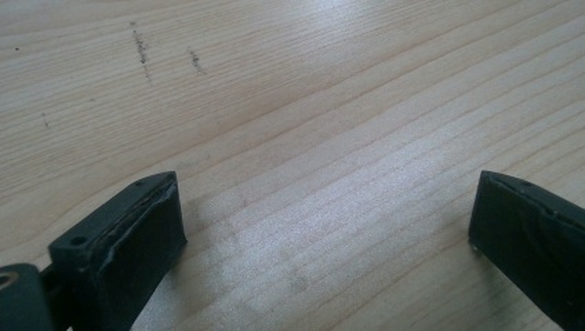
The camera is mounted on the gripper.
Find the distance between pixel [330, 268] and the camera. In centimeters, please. 9.3 cm
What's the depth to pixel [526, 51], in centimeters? 13.3 cm
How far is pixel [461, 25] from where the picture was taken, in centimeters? 14.1 cm
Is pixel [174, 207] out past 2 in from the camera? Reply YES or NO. YES
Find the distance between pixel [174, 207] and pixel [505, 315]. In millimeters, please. 100 mm
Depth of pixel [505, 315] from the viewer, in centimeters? 8.7 cm
